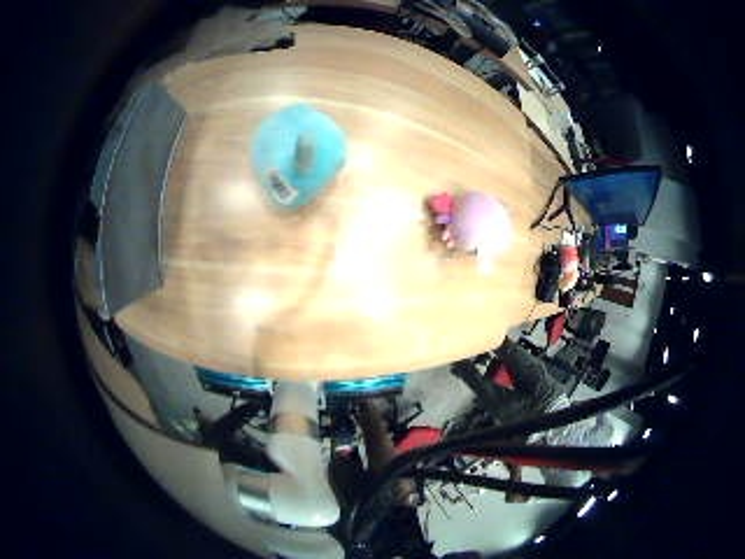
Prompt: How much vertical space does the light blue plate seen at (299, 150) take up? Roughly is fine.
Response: approximately 0.12 m

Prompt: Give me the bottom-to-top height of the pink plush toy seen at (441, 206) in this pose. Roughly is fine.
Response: approximately 0.04 m

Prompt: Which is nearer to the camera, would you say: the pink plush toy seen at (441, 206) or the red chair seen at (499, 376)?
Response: the pink plush toy

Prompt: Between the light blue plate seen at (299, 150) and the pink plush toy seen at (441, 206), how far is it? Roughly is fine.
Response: approximately 0.21 m

